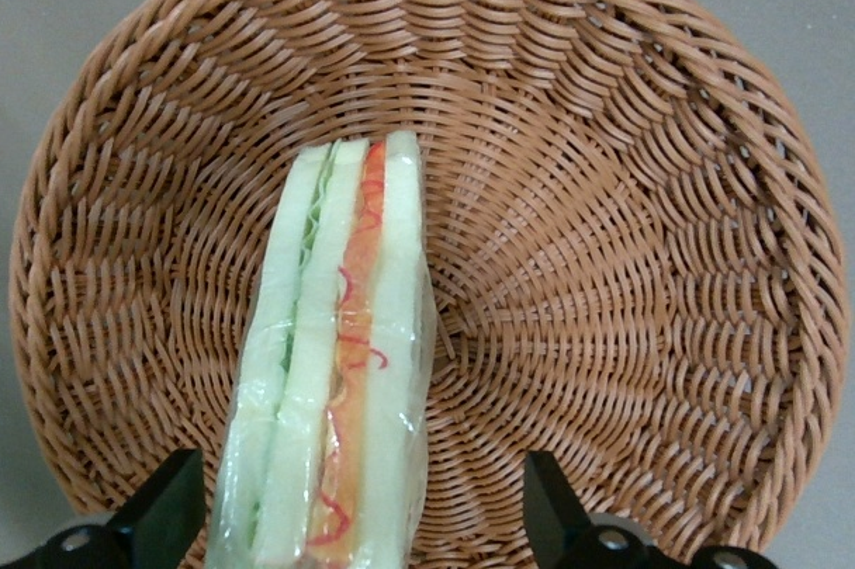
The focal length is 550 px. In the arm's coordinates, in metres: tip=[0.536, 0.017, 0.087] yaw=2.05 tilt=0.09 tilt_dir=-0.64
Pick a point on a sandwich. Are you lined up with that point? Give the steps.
Sandwich: at (335, 389)
Where the gripper would land: (368, 458)
Offset right in the image ≈ -0.007 m
Offset up in the image ≈ 0.026 m
Image right, in the arm's axes = (cos(yaw), sin(yaw)) = (cos(2.05), sin(2.05)) = (-0.461, 0.887)
Image up, in the arm's axes = (-sin(yaw), cos(yaw)) = (-0.887, -0.461)
Move = offset right · image right + offset up · image up = -0.007 · (-0.461, 0.887) + 0.026 · (-0.887, -0.461) = (-0.020, -0.018) m
Target = tip + move = (0.536, 0.017) + (-0.020, -0.018) = (0.516, -0.001) m
Length of the move = √((-0.020)² + (-0.018)²) = 0.027 m
Lined up (within 0.02 m)? 0.027 ≥ 0.02, so no
